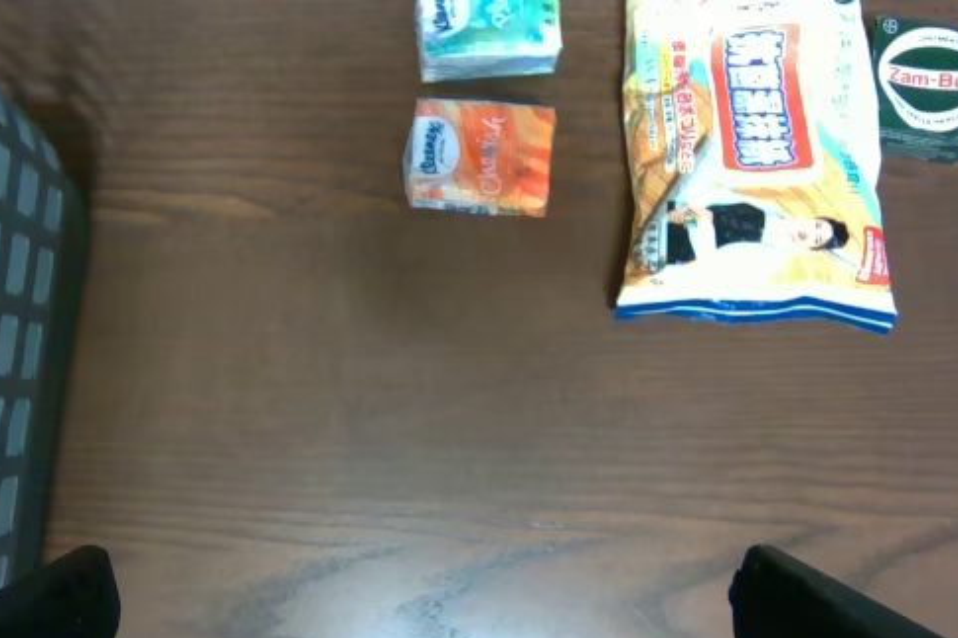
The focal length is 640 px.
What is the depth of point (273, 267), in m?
0.351
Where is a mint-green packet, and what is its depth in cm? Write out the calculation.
Location: (484, 38)
Edges: (419, 41), (559, 31)
Span in the image = sqrt((559 - 419)^2 + (41 - 31)^2) = 140 px
True span ≈ 7.2 cm
Distance = focal length * true span / span in the image = 640 * 7.2 / 140 = 32.9 cm
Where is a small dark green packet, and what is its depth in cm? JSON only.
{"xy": [933, 58], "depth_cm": 32.2}
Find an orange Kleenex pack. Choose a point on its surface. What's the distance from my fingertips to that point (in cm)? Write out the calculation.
Where the fingertips would meet: pixel (411, 583), depth ≈ 9.5 cm
Orange Kleenex pack: pixel (480, 141), depth ≈ 32.5 cm
Ahead = object depth - fingertip depth = 32.5 - 9.5 = 23.0 cm
Right of the fingertips ≈ 3.3 cm
Down from the fingertips ≈ -14.3 cm
Total distance = sqrt(ahead^2 + right^2 + down^2) = sqrt(23.0^2 + 3.3^2 + (-14.3)^2) = 27.3 cm
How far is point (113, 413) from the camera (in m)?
0.346
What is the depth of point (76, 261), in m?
0.337
